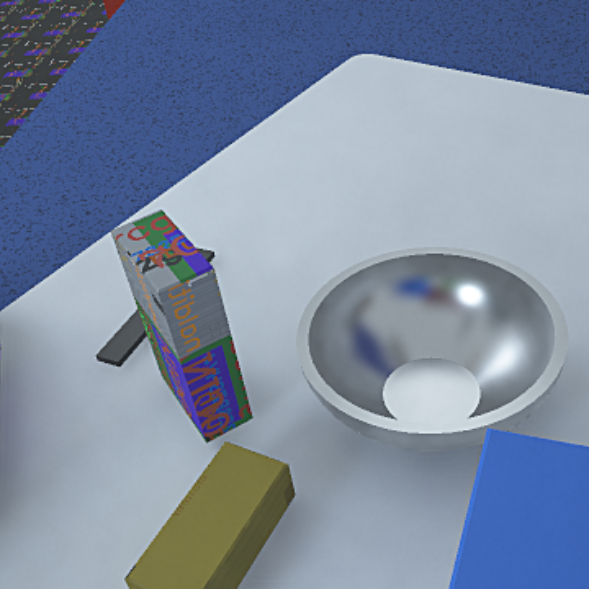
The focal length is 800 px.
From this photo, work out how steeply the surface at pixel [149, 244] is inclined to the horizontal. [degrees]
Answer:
0°.
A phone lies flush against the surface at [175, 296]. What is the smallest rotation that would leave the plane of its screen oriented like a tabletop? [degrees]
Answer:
89°.
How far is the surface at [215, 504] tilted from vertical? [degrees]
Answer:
90°.
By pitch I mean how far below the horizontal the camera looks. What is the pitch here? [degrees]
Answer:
40°.
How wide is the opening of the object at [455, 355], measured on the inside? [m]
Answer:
0.085 metres.
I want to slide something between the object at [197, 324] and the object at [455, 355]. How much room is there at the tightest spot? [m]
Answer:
0.021 metres.
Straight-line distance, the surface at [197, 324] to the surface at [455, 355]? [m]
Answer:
0.106 metres.
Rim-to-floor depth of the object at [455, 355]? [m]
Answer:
0.033 metres.
